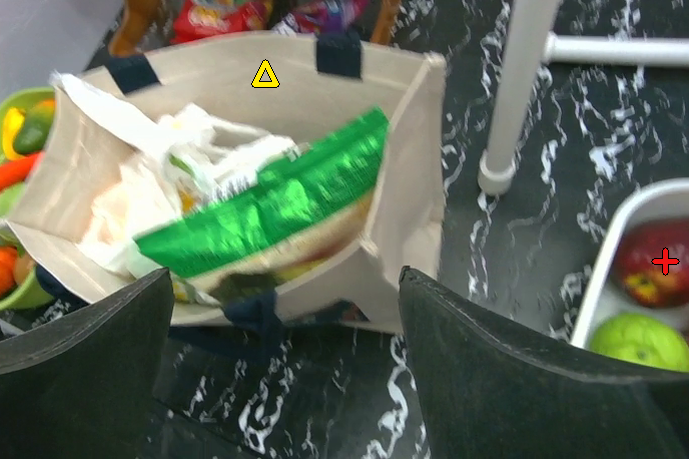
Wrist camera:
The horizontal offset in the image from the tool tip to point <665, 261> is thirty-one centimetres to the right.
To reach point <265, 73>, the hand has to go left.
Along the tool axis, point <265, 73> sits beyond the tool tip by twenty-four centimetres.
